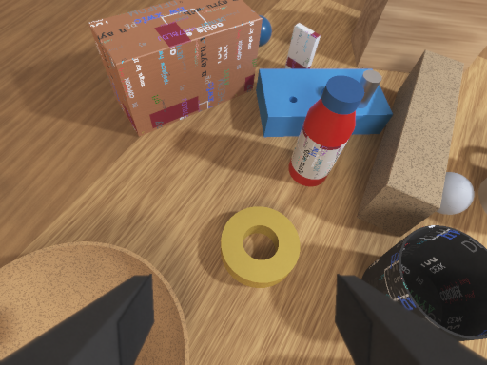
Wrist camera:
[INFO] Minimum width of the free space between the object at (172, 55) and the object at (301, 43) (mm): 62 millimeters
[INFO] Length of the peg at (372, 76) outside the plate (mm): 36 millimeters
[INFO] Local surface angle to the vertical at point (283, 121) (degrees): 2°
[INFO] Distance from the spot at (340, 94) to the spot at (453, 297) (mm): 193 millimeters
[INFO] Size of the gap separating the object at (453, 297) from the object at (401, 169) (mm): 21 millimeters
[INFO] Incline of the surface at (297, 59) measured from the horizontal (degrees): 90°
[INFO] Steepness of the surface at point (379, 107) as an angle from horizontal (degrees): 0°
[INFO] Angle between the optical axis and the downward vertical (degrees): 31°
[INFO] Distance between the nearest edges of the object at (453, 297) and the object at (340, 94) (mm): 90 millimeters
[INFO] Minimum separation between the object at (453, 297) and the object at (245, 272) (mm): 60 millimeters
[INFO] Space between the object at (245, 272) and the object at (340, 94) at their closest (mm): 51 millimeters
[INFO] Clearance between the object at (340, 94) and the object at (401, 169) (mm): 42 millimeters
